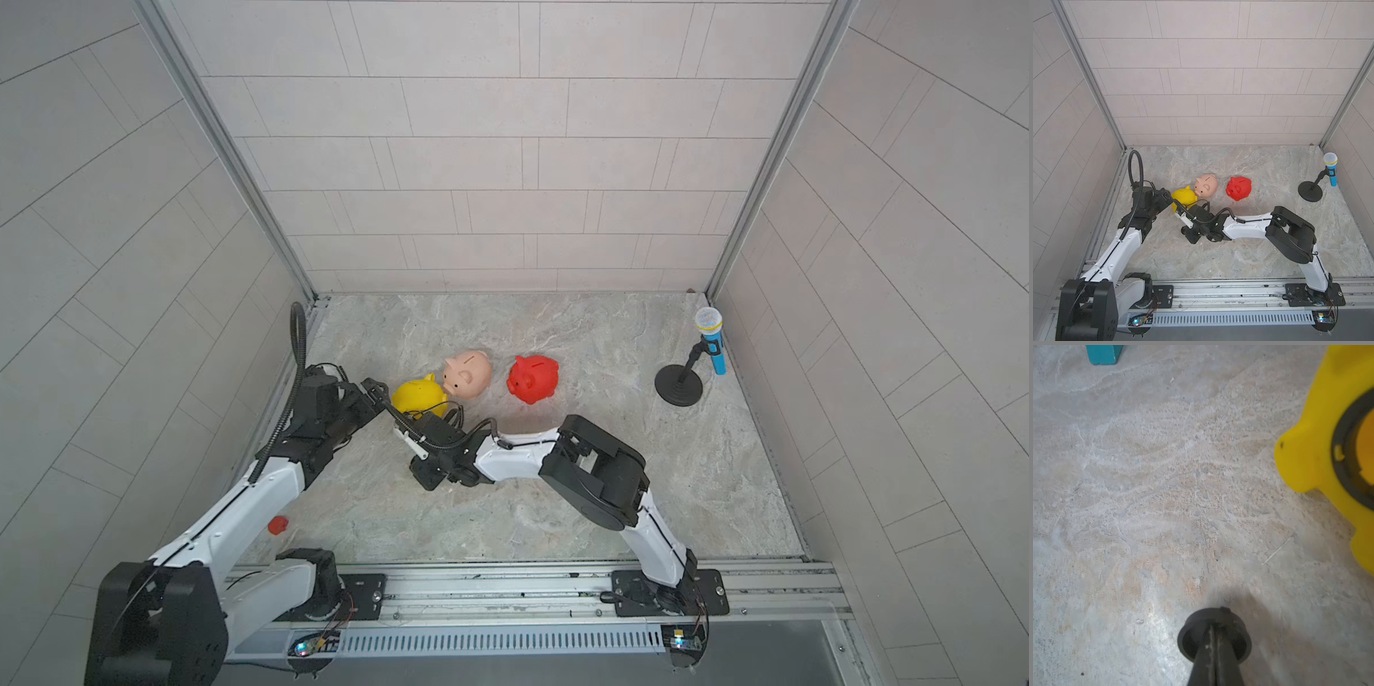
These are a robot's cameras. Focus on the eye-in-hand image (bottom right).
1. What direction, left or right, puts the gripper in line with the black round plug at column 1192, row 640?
Left
